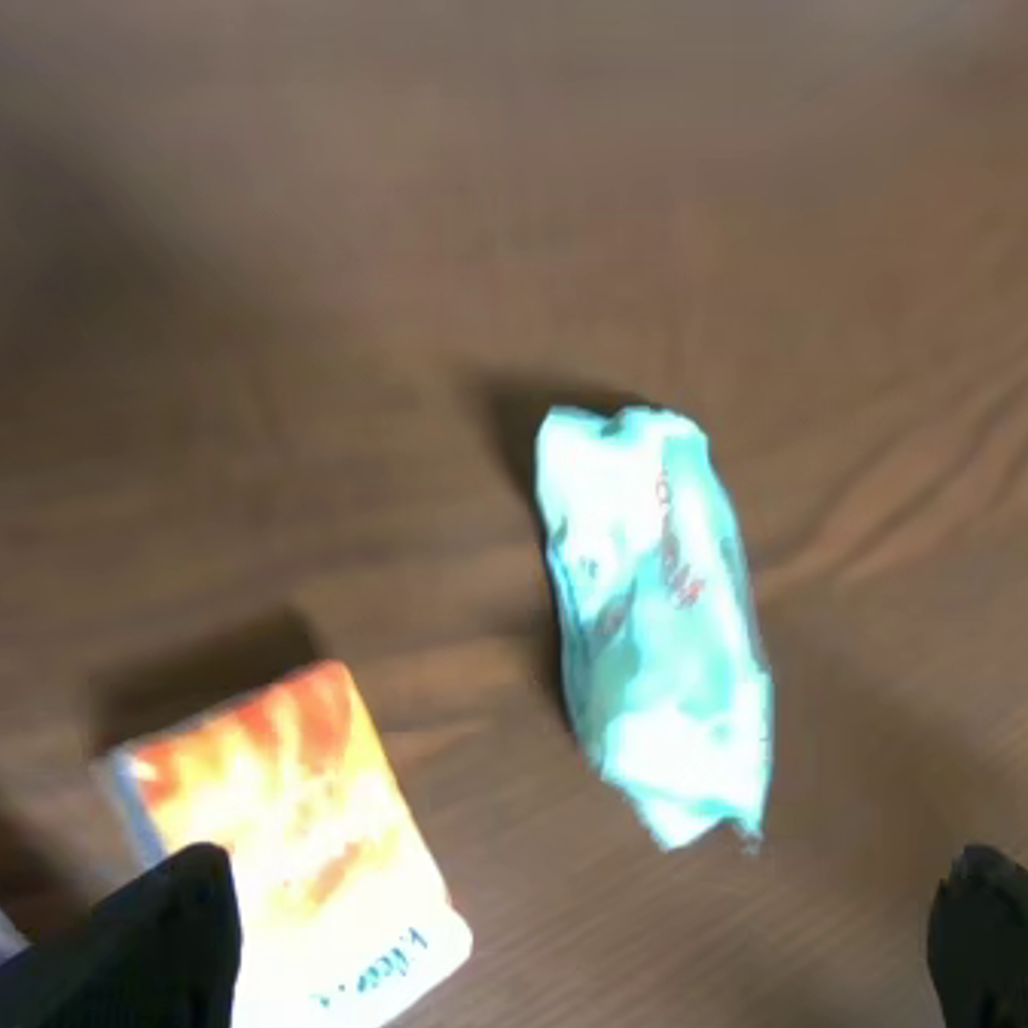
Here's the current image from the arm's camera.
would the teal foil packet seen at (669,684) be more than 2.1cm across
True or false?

true

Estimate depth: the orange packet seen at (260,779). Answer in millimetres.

202mm.

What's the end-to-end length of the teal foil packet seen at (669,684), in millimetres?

Maybe 117mm.

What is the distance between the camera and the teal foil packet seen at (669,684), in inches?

The teal foil packet seen at (669,684) sits about 10in away.

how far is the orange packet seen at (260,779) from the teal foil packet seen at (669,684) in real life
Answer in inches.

Estimated: 4in.

